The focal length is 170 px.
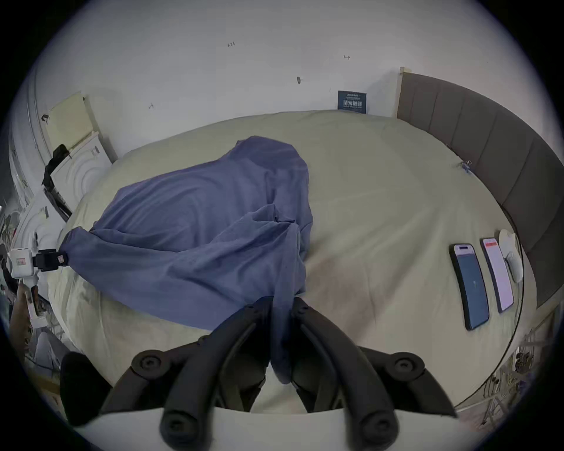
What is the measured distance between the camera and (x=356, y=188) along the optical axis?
287 mm

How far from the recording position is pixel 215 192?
0.273 metres

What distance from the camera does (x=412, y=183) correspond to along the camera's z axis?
283 millimetres

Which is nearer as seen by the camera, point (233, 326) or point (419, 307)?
point (233, 326)

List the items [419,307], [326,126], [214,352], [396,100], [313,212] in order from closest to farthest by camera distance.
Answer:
[214,352] → [419,307] → [313,212] → [326,126] → [396,100]

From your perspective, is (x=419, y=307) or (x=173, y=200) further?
(x=173, y=200)

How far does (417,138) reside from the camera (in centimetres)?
43.4

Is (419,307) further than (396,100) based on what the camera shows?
No

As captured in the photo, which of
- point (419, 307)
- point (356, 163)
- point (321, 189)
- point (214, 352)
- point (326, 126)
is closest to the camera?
point (214, 352)

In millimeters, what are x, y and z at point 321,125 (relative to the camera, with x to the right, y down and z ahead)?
(147, -375, 539)

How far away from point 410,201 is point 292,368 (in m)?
0.324

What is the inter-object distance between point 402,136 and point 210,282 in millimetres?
704

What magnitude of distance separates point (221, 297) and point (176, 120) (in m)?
1.191

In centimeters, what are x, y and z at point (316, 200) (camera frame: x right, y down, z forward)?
(5.8, -4.2, 27.7)

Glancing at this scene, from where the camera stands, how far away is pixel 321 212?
260mm

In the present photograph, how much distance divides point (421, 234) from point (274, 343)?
0.267m

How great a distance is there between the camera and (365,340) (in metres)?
0.139

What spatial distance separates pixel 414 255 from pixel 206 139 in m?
0.753

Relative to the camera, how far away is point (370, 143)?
0.411 meters

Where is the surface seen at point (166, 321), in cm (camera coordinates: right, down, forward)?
(-15.6, 13.0, 16.7)

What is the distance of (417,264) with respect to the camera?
0.595ft

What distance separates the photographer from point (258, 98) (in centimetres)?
76.2

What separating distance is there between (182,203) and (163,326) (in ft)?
0.674
